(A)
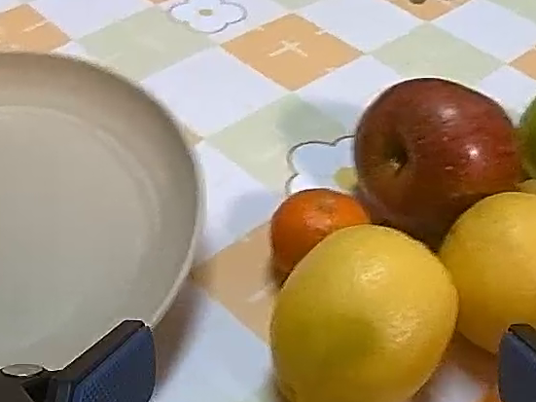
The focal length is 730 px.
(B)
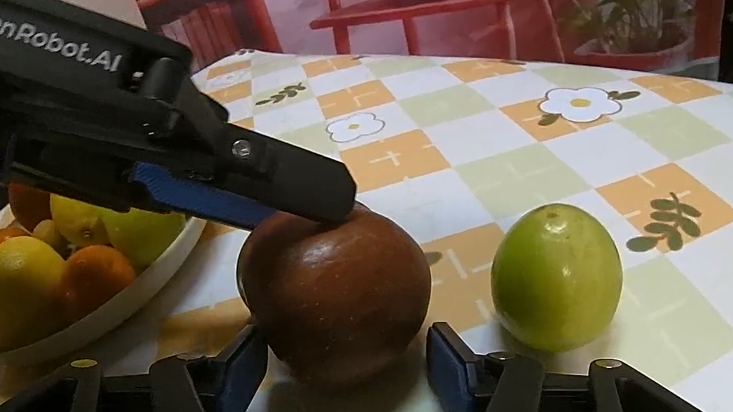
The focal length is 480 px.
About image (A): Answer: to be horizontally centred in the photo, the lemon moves left.
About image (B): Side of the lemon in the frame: left.
